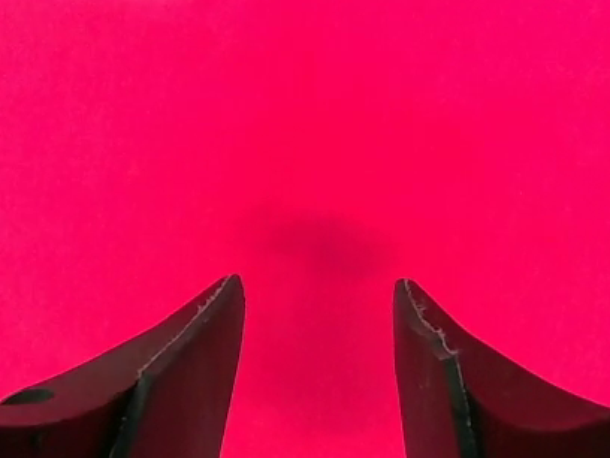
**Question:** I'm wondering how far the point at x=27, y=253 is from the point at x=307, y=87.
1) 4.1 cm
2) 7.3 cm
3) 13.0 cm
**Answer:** 3

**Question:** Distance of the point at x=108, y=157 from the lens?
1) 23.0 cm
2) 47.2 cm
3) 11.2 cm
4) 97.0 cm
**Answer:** 1

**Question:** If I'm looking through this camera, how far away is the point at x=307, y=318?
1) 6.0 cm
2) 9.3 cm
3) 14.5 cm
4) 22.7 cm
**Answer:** 4

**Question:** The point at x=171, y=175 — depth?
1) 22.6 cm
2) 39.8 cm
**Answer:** 1

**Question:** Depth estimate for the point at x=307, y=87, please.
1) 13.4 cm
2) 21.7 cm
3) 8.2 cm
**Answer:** 2

